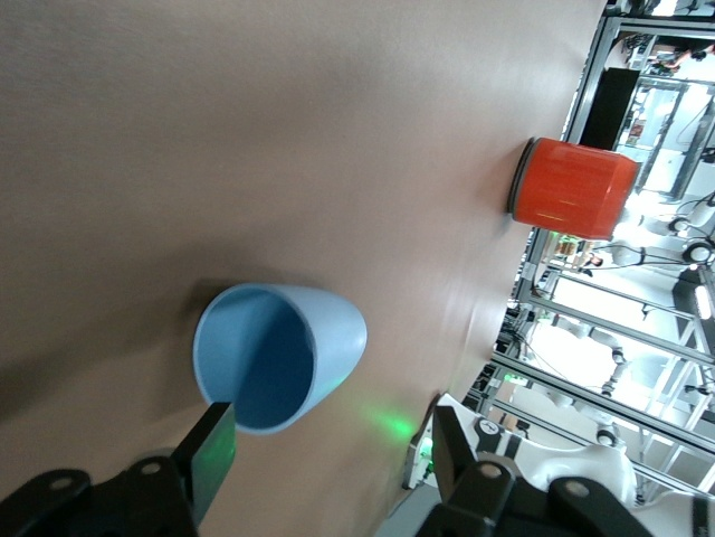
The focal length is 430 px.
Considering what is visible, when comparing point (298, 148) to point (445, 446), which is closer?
point (445, 446)

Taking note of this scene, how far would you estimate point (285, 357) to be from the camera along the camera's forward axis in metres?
0.273

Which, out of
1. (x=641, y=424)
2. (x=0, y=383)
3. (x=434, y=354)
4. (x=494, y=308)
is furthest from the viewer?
(x=641, y=424)

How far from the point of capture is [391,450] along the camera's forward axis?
2.357 feet

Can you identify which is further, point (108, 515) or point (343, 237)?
point (343, 237)

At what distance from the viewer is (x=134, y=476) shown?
0.351 ft

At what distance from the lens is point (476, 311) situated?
980 millimetres

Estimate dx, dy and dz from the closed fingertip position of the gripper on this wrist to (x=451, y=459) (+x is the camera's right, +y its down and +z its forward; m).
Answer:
(0.036, -0.010, -0.044)

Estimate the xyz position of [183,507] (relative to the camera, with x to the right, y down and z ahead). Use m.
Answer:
(-0.037, 0.048, 0.089)

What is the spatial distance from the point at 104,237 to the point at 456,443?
0.509 feet

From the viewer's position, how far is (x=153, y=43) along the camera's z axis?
0.167 m

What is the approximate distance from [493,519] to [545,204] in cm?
86.5

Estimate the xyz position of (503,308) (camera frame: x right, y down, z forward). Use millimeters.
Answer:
(456, 112, 1387)

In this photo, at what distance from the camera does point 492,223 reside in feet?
2.704

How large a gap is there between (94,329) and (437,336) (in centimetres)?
60.4

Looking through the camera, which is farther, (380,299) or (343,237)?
(380,299)

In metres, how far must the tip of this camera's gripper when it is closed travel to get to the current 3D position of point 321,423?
0.280

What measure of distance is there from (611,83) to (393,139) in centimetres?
176.2

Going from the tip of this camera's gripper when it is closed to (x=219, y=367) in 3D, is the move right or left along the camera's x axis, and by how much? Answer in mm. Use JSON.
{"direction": "left", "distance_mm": 69}

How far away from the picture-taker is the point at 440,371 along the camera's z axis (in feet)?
2.814

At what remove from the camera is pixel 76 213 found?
163 mm

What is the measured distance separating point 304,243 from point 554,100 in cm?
90.9

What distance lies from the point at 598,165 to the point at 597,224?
0.363 ft

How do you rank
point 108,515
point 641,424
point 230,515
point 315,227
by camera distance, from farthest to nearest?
point 641,424
point 230,515
point 315,227
point 108,515

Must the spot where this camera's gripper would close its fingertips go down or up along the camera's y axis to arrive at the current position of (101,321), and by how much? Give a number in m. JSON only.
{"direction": "up", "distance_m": 0.041}

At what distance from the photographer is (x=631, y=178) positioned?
78.9 cm

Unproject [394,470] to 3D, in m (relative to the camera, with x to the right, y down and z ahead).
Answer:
(0.063, 0.364, 0.797)
